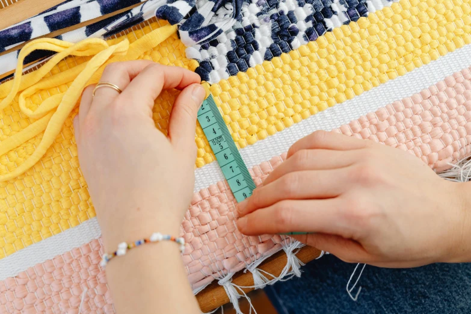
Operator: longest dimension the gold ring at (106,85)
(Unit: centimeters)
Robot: 1.6
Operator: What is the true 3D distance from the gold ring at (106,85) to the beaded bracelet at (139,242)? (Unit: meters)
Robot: 0.109
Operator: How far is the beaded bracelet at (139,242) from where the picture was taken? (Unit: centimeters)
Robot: 27.5
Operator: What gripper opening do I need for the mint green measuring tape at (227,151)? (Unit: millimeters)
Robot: 18
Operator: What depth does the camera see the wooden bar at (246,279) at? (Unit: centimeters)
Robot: 33.5
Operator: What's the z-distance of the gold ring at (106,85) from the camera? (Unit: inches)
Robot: 12.1
